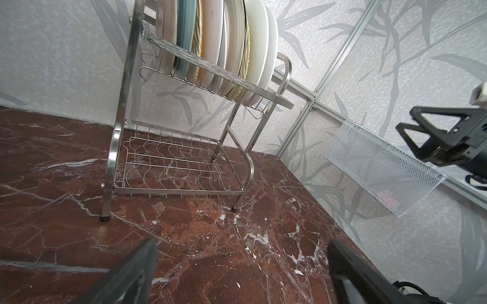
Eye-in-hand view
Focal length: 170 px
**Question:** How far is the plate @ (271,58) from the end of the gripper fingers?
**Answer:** 12.8 inches.

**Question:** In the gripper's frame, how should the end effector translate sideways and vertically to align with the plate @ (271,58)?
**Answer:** Right: 2.4 inches, up: 3.5 inches.

